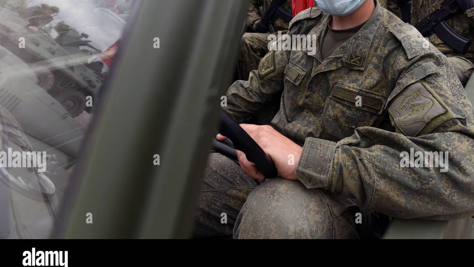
The soldier wearing surgical mask at (348,113) and the camouflage trousers at (266,207): which of them is farther from the lens?
Answer: The soldier wearing surgical mask.
Estimate depth: the sleeve cuff at (315,162).
Answer: 0.977 meters.
